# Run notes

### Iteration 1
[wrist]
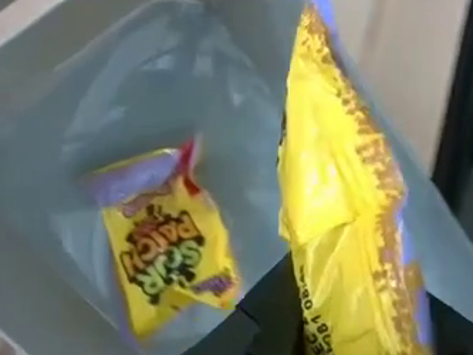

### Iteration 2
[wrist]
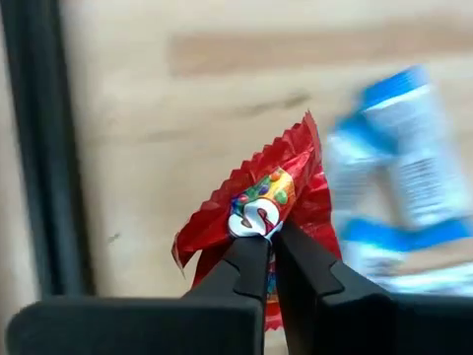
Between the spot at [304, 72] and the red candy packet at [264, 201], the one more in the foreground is the red candy packet at [264, 201].
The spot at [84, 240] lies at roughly 16.5 cm from the camera.
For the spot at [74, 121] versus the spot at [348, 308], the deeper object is the spot at [74, 121].
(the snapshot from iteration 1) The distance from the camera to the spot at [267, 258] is 21.6 cm.
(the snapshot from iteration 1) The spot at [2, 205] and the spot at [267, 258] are 11.5 cm apart.
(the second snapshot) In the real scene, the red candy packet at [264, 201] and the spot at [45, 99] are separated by 12.8 cm, point to point.
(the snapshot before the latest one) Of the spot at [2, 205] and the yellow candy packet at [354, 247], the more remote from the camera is the spot at [2, 205].
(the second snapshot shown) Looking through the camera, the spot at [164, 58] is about 16.8 cm away.
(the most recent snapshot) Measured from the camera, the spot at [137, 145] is 16.8 cm away.
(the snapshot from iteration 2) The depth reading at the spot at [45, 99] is 15.7 cm.
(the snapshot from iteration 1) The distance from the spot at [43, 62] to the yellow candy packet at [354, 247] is 15.5 cm.
